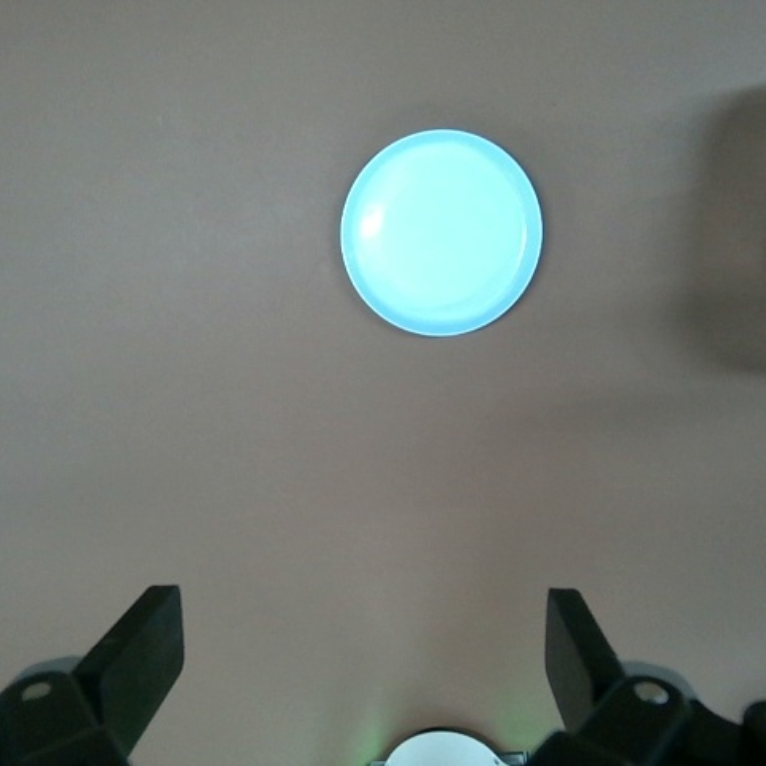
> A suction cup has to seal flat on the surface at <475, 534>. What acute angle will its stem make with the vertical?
0°
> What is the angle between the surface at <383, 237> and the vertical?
87°
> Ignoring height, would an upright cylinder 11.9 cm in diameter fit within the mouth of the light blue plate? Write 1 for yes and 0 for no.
1
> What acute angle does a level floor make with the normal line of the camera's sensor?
77°
